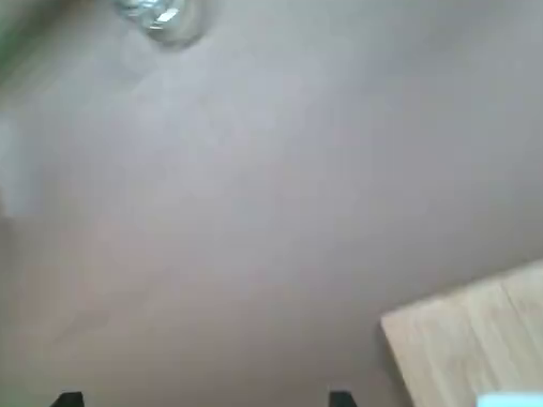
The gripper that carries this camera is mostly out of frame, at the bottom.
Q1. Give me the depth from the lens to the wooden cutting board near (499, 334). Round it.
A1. 14 inches

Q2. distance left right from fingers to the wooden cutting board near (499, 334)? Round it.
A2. 9 inches to the right

